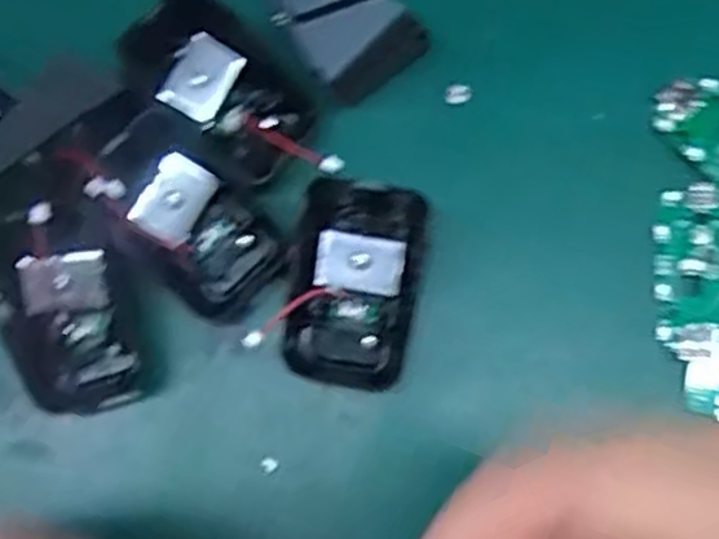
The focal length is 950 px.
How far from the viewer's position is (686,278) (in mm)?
343

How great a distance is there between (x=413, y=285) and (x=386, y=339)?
0.022m

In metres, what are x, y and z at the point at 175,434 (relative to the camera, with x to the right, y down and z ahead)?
(-0.065, 0.059, 0.343)

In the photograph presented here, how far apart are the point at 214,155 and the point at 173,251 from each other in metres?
0.037

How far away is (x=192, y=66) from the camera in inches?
13.56

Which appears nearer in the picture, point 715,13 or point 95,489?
point 95,489

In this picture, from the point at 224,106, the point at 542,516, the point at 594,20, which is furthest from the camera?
the point at 594,20

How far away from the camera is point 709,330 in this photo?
1.103 ft

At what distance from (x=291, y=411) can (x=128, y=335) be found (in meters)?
0.064

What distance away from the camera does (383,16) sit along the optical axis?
32.6 centimetres

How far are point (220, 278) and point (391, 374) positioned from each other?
0.071 m

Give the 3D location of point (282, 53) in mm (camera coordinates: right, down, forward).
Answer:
(-28, -78, 341)

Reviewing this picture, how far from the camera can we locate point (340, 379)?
1.088ft

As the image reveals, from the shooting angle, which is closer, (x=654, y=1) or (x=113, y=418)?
(x=113, y=418)

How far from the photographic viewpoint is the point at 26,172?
1.072 feet

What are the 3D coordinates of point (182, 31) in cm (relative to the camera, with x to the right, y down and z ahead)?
(-6.3, -8.5, 34.1)

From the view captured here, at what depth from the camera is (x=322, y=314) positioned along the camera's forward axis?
0.338m

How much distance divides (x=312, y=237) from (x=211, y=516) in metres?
0.103

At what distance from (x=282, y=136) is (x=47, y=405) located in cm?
12.7

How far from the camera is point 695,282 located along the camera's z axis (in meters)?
0.342

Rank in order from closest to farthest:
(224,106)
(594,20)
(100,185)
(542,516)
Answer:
(542,516) → (100,185) → (224,106) → (594,20)

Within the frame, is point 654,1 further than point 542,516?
Yes

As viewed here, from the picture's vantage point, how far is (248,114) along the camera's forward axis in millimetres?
353
